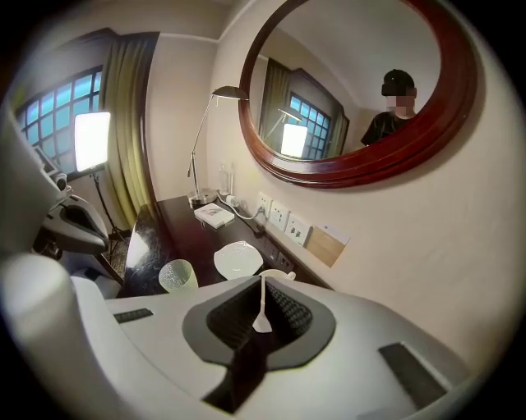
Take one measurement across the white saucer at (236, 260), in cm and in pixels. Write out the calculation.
Real span ≈ 14.3 cm
Edges: (215, 265), (259, 255)
Apparent span = √((259 - 215)² + (265 - 255)²) = 45 px
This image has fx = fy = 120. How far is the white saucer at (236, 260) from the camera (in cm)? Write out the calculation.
Distance from the camera = focal length · real span / apparent span = 120 · 14.3 / 45 = 38.1 cm
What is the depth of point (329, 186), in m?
0.266
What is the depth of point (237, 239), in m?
0.471
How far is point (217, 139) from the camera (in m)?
0.853
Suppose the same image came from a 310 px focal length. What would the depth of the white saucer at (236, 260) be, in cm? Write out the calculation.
Distance from the camera = focal length · real span / apparent span = 310 · 14.3 / 45 = 98.5 cm
